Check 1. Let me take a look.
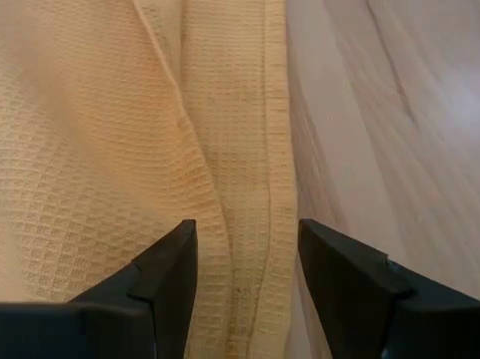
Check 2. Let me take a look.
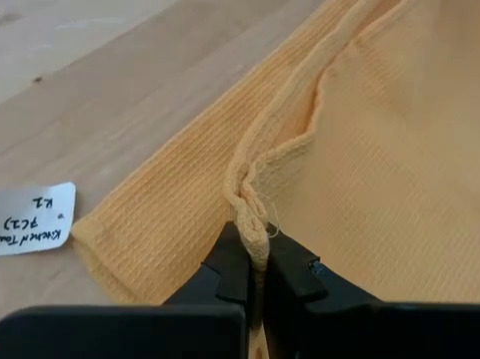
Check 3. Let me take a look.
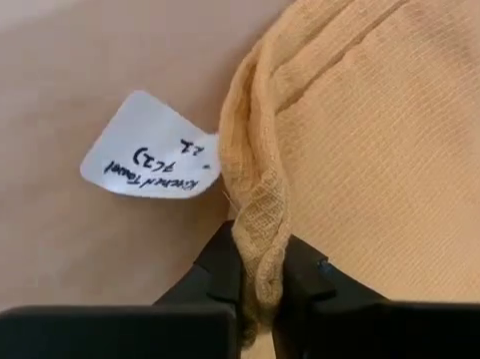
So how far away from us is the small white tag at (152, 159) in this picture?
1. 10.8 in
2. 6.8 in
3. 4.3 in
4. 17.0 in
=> 3. 4.3 in
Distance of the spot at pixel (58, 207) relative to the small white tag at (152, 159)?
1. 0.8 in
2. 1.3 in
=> 2. 1.3 in
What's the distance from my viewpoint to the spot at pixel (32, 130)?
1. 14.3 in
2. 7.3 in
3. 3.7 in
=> 3. 3.7 in
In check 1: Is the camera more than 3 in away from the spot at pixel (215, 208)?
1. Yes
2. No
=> 1. Yes
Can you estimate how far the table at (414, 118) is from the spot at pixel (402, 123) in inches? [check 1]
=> 0.3 in
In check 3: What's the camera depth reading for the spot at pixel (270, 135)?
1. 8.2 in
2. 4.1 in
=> 2. 4.1 in
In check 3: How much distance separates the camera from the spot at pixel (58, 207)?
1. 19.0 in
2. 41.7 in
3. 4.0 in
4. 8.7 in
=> 3. 4.0 in
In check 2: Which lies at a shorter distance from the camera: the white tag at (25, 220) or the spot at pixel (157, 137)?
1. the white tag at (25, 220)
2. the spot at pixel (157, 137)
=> 1. the white tag at (25, 220)
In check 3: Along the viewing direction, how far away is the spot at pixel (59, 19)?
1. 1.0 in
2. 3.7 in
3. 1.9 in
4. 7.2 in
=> 2. 3.7 in
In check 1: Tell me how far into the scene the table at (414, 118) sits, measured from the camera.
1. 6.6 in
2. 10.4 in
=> 1. 6.6 in
